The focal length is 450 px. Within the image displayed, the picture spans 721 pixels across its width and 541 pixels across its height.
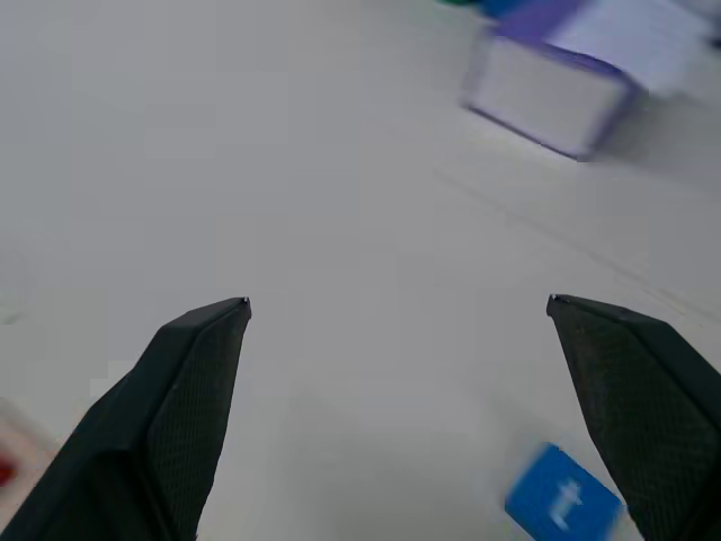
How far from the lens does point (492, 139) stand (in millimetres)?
329

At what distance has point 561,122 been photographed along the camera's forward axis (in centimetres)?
30.0

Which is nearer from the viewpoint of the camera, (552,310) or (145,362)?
(145,362)

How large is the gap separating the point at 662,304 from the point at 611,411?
0.204 meters

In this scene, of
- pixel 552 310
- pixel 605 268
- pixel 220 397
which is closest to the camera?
pixel 220 397

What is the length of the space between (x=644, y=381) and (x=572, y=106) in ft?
0.891

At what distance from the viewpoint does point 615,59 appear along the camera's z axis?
0.263 metres

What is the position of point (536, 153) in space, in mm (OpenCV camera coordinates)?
(132, -85, 321)

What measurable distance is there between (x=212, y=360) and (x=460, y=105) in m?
0.333

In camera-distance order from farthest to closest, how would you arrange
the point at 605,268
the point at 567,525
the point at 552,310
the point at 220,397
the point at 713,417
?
the point at 605,268
the point at 567,525
the point at 552,310
the point at 220,397
the point at 713,417

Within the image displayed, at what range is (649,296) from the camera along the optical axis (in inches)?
9.64

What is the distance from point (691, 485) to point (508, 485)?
0.128m

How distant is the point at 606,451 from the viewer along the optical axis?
81 mm

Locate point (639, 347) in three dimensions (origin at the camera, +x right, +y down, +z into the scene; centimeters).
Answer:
(4.7, 1.3, 7.3)

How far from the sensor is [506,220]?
0.276 meters

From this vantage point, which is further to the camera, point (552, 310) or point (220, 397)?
point (552, 310)

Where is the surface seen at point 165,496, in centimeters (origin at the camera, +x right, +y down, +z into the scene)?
(-2.6, 3.1, 6.1)

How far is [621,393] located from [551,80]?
27.0 centimetres

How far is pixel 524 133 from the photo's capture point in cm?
32.1

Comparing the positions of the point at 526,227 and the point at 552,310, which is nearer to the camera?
the point at 552,310

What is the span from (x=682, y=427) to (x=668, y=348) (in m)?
0.013

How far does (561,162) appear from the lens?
316mm

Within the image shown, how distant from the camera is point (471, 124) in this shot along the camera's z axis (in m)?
0.339
